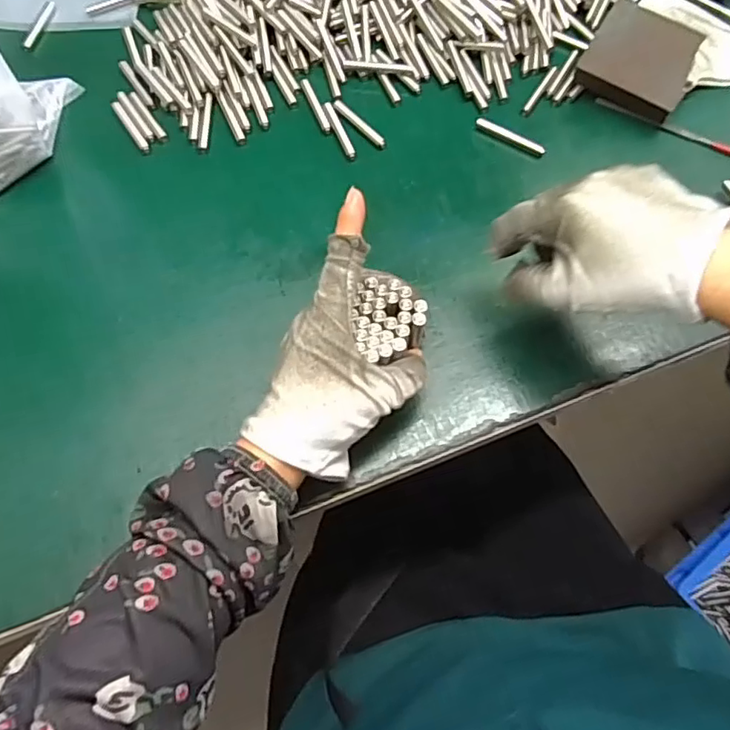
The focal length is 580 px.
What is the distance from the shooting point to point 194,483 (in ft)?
0.971

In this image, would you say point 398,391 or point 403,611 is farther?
point 403,611

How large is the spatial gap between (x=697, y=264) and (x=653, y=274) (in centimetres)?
1.9

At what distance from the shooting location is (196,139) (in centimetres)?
44.3

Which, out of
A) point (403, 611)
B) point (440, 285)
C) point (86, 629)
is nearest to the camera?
point (86, 629)

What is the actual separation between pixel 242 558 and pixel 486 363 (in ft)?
0.586

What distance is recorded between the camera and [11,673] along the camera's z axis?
0.270m

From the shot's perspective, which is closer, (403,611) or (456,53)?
(456,53)

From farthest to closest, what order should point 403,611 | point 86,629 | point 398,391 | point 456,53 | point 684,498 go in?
point 684,498 → point 403,611 → point 456,53 → point 398,391 → point 86,629

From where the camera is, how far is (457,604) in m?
0.512

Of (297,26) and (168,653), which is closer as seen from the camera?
(168,653)

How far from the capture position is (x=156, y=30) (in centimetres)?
48.8

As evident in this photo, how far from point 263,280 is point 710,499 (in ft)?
2.866

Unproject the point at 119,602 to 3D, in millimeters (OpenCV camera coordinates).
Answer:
(-103, 97, 277)

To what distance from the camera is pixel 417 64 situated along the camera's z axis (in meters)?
0.455

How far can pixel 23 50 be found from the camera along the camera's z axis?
48.9 cm

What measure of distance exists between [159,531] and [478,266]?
247 millimetres

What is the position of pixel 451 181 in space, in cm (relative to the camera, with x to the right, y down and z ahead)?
(6.7, -14.1, 41.8)

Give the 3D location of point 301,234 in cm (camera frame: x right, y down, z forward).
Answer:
(-4.4, -9.6, 40.7)

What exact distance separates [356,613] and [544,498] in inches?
7.49

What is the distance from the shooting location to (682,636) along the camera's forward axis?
1.425 feet

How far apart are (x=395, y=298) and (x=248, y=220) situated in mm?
151

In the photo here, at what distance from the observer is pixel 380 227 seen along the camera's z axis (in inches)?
15.95
